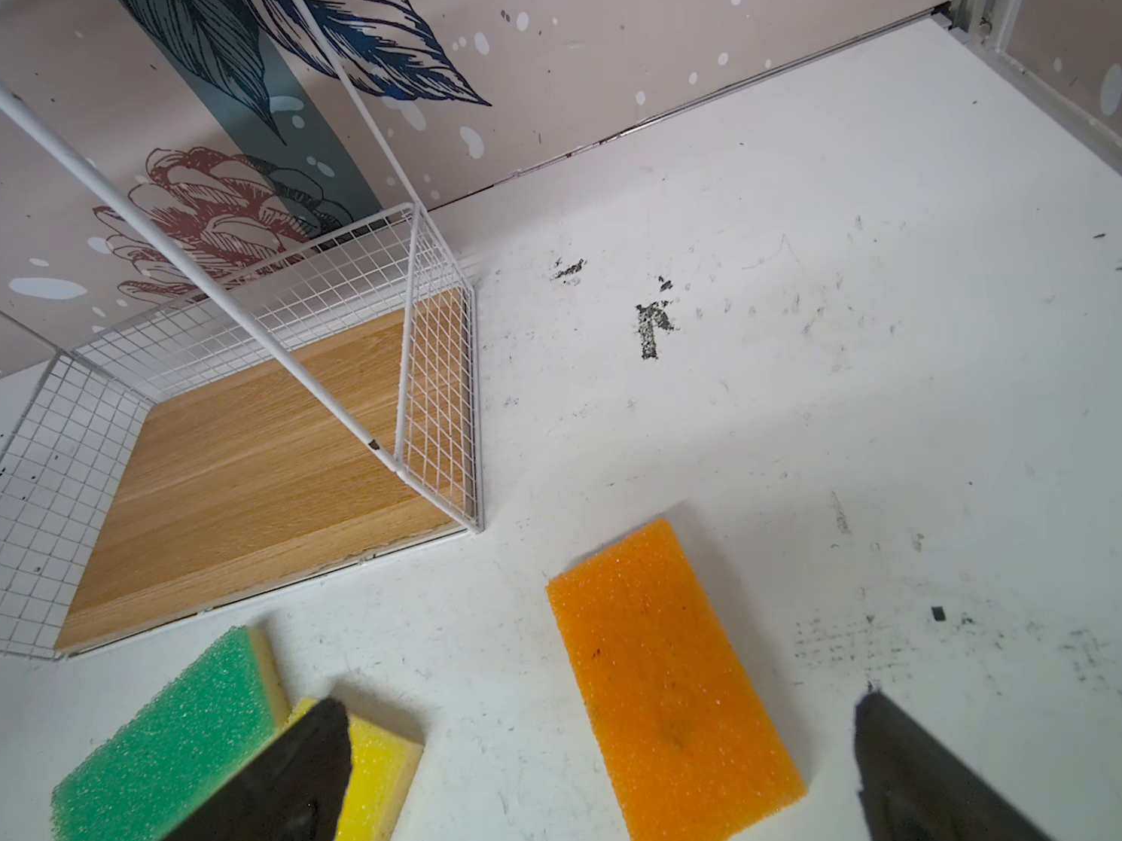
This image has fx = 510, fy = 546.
<question>How far is the orange sponge from me, looking through this camera (centimetres)? Roughly is fine.</question>
<answer>Depth: 21 cm.</answer>
<question>How wide do my fingers need to spread to hold the orange sponge (centimetres)? Roughly is fine.</question>
<answer>I'd put it at 7 cm.</answer>
